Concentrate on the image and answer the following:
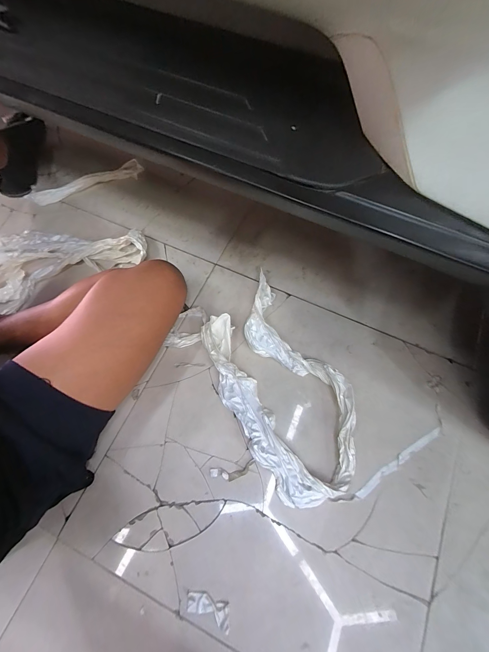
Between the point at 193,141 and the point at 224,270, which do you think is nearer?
the point at 193,141

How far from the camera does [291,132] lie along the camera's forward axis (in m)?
0.240

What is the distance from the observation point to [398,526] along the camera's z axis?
1.516 ft

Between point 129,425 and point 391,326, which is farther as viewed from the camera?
point 391,326

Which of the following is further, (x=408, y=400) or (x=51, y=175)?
(x=51, y=175)

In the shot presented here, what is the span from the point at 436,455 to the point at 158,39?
750 millimetres

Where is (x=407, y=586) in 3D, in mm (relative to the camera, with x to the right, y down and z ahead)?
(271, 434, 436)

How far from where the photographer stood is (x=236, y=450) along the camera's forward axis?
50.1cm

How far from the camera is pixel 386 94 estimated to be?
0.634 ft

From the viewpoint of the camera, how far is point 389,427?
514 mm

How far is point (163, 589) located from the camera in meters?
0.431

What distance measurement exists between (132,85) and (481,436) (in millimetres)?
759

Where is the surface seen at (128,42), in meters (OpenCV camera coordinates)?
(-0.126, -0.307, 0.284)

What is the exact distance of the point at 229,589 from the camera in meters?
0.428

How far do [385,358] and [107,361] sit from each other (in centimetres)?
53.6

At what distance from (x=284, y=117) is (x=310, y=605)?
658 millimetres

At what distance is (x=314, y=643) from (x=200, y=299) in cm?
62.8

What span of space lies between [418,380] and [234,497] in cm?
43.1

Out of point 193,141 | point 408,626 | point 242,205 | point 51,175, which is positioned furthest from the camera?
point 51,175

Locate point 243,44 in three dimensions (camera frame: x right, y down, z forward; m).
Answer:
(-0.001, -0.288, 0.269)

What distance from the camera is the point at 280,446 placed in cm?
48.6

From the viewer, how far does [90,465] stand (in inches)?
19.36

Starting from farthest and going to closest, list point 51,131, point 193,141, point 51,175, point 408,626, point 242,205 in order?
point 51,131 > point 51,175 > point 242,205 > point 408,626 > point 193,141
